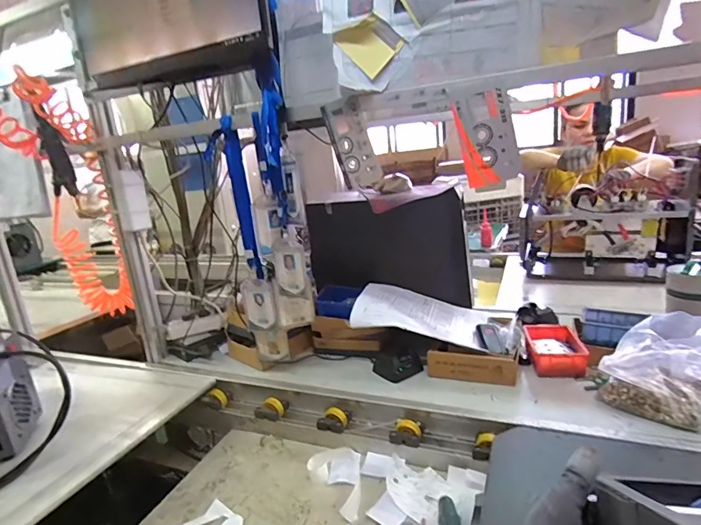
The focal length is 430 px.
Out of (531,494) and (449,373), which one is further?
(449,373)

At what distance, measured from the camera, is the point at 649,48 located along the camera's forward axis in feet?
1.763

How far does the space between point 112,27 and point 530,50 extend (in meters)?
0.716

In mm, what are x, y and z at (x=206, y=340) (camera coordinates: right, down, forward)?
(-362, 196, 1073)

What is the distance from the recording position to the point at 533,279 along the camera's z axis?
1411mm

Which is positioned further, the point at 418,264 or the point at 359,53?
the point at 418,264

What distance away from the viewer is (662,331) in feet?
2.215

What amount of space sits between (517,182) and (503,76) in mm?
2065

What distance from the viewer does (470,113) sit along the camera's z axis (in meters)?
0.626

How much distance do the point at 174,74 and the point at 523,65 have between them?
59.3 cm

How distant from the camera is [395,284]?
1072mm

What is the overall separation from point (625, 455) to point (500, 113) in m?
0.535

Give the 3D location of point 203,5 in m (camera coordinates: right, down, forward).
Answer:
(-0.241, -0.422, 0.702)

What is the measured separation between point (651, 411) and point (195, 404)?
85.7cm

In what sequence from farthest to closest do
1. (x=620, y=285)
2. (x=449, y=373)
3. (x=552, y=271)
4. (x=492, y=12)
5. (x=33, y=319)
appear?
(x=33, y=319)
(x=552, y=271)
(x=620, y=285)
(x=449, y=373)
(x=492, y=12)

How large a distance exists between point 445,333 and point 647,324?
36.9cm

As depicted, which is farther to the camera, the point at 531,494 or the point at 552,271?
the point at 552,271

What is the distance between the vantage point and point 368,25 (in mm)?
639

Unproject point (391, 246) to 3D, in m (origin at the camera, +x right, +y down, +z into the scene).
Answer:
(0.096, -0.038, 1.015)

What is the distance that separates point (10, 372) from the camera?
0.777 meters

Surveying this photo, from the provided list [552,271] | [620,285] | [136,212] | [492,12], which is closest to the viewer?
[492,12]

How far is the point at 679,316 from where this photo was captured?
659mm

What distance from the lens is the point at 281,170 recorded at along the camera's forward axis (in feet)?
2.483
